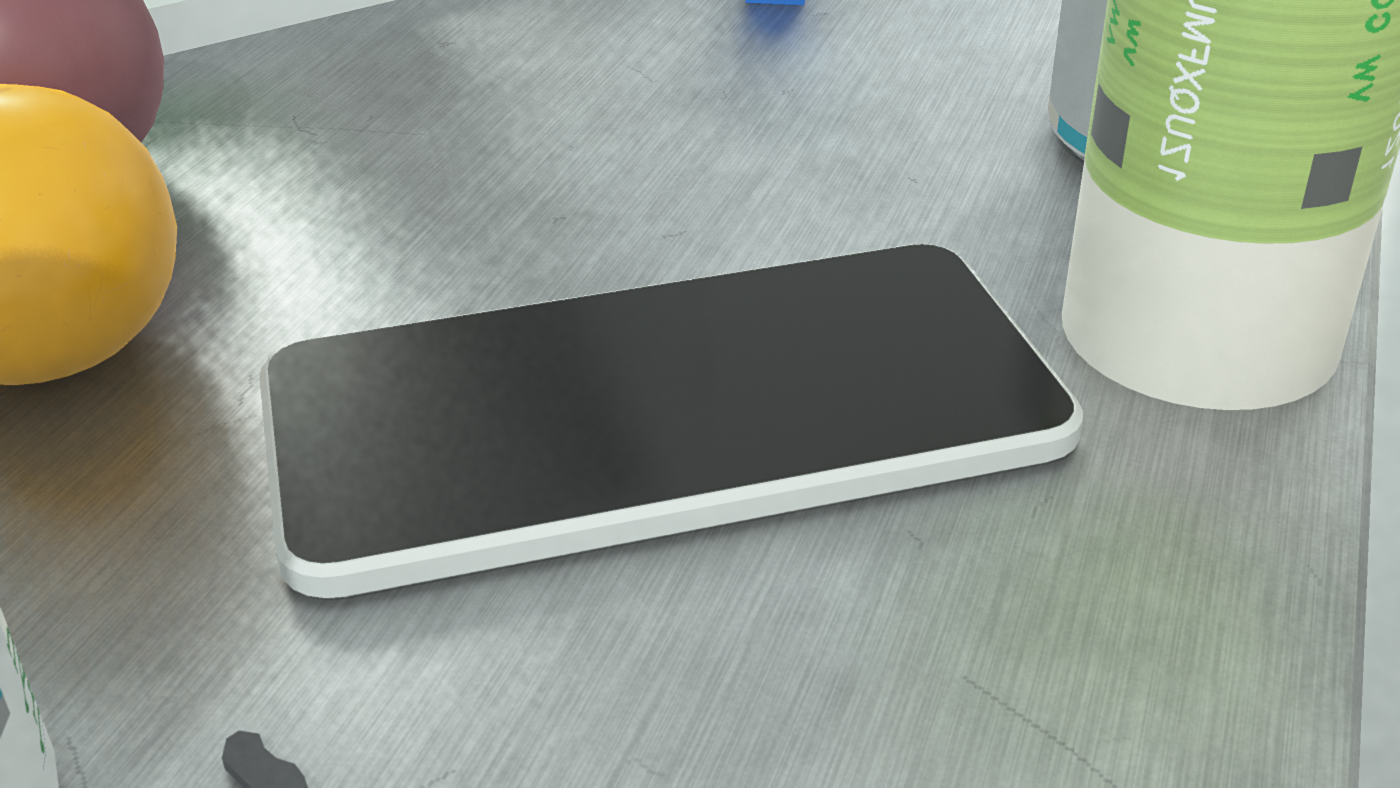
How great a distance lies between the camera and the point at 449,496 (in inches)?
11.61

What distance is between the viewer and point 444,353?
33.3 cm

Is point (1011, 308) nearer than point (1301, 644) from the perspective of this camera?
No

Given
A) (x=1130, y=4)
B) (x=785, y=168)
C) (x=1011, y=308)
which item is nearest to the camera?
(x=1130, y=4)

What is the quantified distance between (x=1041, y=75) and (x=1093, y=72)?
0.209ft

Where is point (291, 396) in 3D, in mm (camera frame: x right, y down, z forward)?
(-83, 1, 321)

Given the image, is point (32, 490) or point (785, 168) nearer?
point (32, 490)

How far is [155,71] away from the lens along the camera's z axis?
15.47 inches

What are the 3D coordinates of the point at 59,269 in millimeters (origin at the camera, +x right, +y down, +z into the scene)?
(-125, -24, 308)

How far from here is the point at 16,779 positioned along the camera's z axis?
224mm

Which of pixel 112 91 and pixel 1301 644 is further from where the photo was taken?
pixel 112 91

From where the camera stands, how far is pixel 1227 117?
29.1 centimetres

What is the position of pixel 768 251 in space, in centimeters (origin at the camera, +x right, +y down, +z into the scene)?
(1.7, -3.4, 38.1)

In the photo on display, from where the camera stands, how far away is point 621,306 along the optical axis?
0.347m

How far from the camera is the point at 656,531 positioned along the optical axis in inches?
11.60

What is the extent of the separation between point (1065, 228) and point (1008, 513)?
0.111m

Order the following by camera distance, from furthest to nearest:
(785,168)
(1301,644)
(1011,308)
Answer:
(785,168)
(1011,308)
(1301,644)

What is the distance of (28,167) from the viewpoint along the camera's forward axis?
1.003 feet

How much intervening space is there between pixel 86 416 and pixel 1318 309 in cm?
25.3

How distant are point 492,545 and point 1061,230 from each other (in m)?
0.175

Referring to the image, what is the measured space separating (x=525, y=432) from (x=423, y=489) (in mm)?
25

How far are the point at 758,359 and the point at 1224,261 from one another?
9.4 cm

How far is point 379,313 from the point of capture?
36.1 centimetres
